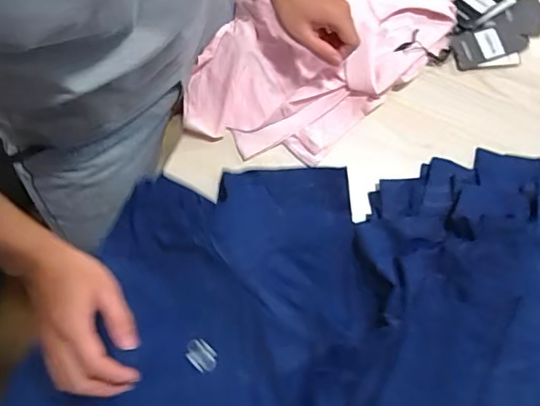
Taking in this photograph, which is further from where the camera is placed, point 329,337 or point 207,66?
point 207,66

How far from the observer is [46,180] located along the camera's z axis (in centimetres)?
62.5

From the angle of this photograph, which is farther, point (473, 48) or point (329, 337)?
point (473, 48)

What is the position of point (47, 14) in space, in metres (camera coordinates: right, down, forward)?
(-0.147, -0.125, 0.322)

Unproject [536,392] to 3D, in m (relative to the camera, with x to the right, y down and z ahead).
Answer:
(0.258, 0.180, 0.513)

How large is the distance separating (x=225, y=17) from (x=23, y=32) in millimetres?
410

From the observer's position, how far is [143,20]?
1.407 feet

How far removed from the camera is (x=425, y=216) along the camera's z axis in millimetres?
621

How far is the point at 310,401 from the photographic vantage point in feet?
1.87

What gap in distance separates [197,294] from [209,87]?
0.900 ft

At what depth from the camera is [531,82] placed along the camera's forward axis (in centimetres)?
72.3

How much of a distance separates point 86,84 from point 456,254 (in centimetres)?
43.4

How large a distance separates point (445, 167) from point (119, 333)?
0.44 meters

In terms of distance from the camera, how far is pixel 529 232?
1.838ft

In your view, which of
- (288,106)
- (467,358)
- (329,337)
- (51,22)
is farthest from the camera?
(288,106)

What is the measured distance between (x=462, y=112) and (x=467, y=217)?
0.594ft

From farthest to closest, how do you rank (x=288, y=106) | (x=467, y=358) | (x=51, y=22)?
(x=288, y=106), (x=467, y=358), (x=51, y=22)

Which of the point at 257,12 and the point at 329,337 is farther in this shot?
the point at 257,12

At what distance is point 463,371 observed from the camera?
53.8cm

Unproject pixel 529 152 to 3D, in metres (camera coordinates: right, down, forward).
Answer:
(0.346, -0.070, 0.676)

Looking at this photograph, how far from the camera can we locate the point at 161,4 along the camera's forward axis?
424 mm

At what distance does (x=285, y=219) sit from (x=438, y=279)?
0.19 meters

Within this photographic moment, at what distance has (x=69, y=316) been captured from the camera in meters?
0.47
